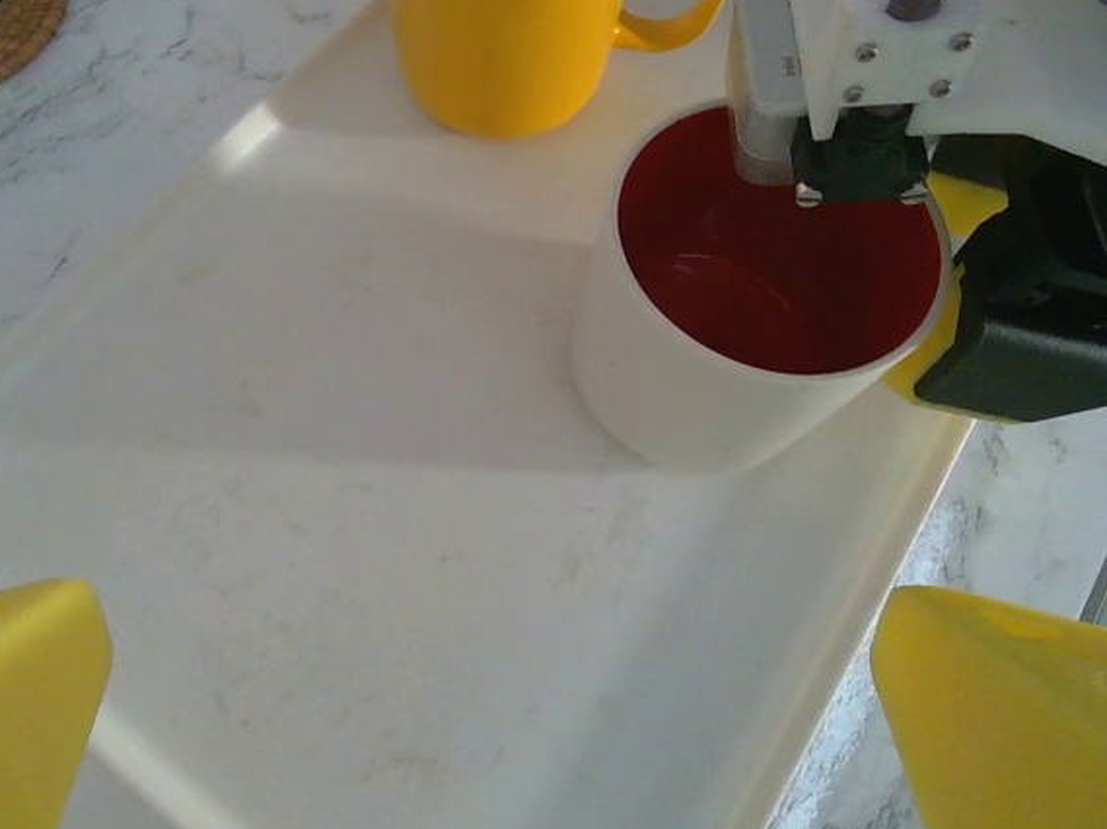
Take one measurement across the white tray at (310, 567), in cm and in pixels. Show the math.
Actual span ≈ 28.1 cm
Edge pixels: (188, 178), (776, 805)
Span in the image = √((776 - 188)² + (805 - 178)²) = 860 px
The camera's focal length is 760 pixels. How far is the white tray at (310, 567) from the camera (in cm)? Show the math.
Depth = focal length × actual span / span in the image = 760 × 28.1 / 860 = 24.8 cm
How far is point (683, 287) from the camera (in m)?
0.254
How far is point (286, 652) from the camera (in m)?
0.223
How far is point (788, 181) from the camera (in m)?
0.163
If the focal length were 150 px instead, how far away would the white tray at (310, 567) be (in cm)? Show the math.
Depth = focal length × actual span / span in the image = 150 × 28.1 / 860 = 4.9 cm
